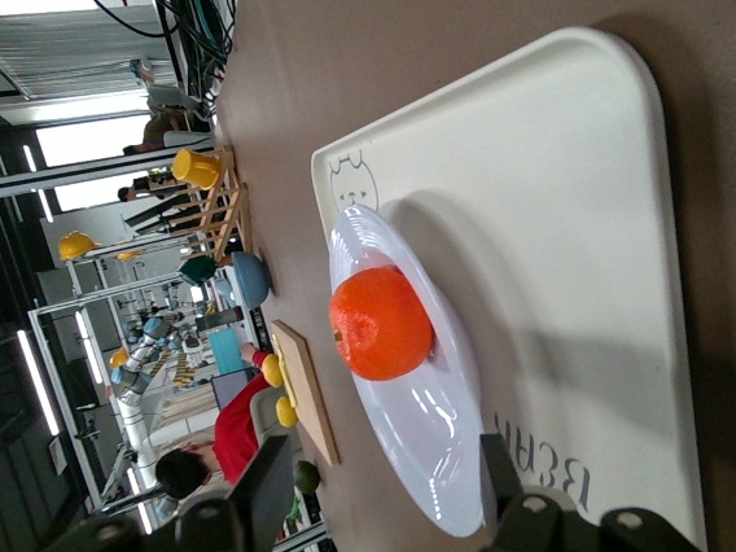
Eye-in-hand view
- Can you see the plate? Format: JSON
- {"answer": true}
